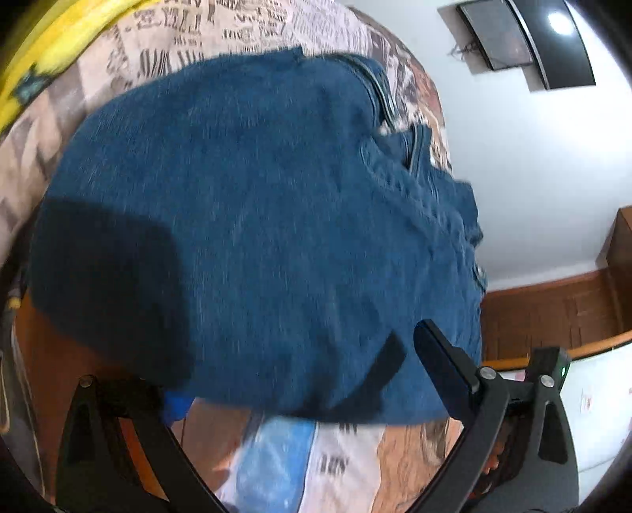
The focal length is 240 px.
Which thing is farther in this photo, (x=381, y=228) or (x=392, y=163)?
(x=392, y=163)

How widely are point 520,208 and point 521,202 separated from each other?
0.185 ft

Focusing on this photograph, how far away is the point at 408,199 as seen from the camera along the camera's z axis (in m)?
0.189

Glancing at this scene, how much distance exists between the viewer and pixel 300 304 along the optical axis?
9.5 centimetres

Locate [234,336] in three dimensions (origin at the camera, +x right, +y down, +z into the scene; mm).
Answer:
(-27, 27, 73)

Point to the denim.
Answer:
[257, 217]

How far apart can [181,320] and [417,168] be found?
0.238m

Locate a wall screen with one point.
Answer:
[525,40]

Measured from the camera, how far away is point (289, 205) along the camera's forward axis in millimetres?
99

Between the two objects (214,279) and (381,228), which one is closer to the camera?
(214,279)

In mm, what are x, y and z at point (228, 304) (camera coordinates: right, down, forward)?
(-28, 16, 73)

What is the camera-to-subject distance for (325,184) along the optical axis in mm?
116

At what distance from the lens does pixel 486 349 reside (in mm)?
1570

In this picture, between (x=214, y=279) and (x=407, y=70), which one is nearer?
(x=214, y=279)

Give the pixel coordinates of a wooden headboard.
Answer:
(619, 253)

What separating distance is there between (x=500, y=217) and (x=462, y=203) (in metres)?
1.624

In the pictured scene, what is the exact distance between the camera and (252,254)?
0.272 ft

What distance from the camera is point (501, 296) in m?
1.778

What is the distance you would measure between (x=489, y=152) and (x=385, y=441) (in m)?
1.593

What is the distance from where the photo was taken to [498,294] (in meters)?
1.808
